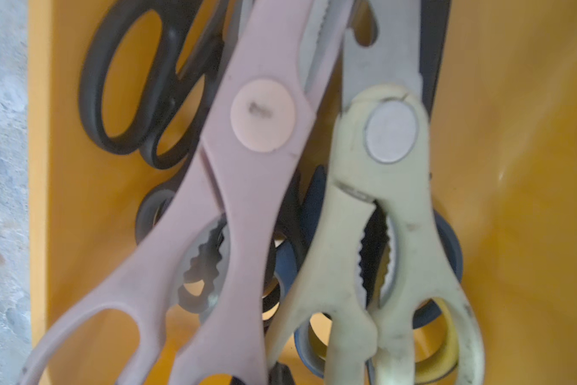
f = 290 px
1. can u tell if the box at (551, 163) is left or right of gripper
right
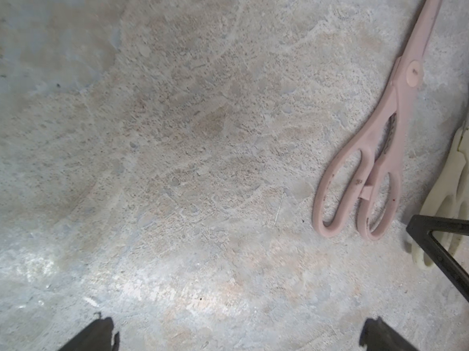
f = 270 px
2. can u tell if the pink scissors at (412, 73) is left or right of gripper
right
